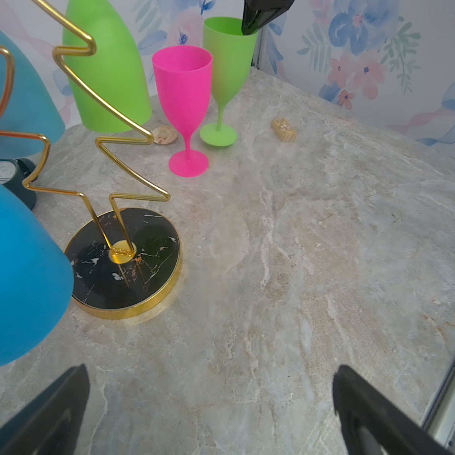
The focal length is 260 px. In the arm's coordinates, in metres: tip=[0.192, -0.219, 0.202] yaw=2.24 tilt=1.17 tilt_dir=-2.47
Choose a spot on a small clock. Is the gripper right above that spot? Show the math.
Small clock: at (7, 171)
Where the gripper would land: (206, 432)
Gap right in the picture ≈ -0.303 m
Gap up in the picture ≈ 0.298 m
Picture right, in the arm's axes = (cos(yaw), sin(yaw)) = (cos(2.24), sin(2.24)) = (-0.620, 0.784)
Picture up, in the arm's axes = (-sin(yaw), cos(yaw)) = (-0.784, -0.620)
Move = gap right * picture right + gap up * picture up = -0.303 * (-0.620, 0.784) + 0.298 * (-0.784, -0.620) = (-0.046, -0.422) m
Target = tip + move = (0.192, -0.219) + (-0.046, -0.422) = (0.146, -0.641) m
Length of the move = sqrt((-0.046)^2 + (-0.422)^2) = 0.424 m
Lined up (within 0.02 m)? 0.424 >= 0.02, so no
